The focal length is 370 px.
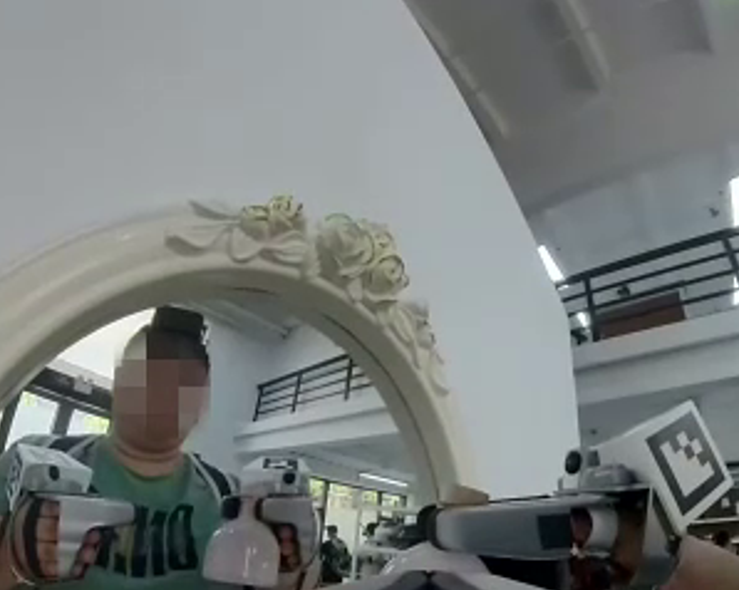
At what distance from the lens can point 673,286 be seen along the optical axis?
284.6 centimetres

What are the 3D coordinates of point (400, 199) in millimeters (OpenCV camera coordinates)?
(37, -121, 480)

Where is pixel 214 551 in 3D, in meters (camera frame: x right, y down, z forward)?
(-0.158, 0.231, 0.296)

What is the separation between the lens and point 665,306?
282.2 cm

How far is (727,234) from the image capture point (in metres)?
2.644

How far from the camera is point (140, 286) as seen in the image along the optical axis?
0.216m

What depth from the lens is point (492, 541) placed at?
0.161 m

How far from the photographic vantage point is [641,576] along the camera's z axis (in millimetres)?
132

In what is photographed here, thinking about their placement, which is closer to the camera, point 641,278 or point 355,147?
point 355,147

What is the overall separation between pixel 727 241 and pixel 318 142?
403.6 centimetres

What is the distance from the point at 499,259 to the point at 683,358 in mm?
2565

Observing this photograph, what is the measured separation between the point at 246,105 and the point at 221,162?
81 mm

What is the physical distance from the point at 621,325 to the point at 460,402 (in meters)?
3.435

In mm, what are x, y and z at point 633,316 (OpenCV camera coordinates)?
(2451, 96, 2997)

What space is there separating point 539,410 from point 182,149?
675mm

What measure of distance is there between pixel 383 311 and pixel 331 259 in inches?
2.79

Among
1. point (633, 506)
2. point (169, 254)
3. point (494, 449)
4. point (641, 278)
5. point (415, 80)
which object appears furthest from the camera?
point (641, 278)

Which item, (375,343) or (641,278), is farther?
(641,278)

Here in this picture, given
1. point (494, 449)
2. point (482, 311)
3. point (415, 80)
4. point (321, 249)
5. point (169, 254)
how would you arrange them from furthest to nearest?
1. point (415, 80)
2. point (482, 311)
3. point (494, 449)
4. point (321, 249)
5. point (169, 254)

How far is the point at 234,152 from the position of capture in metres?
0.304

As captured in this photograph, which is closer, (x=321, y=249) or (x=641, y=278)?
(x=321, y=249)

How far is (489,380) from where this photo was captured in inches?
19.85

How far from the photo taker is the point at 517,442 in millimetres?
515
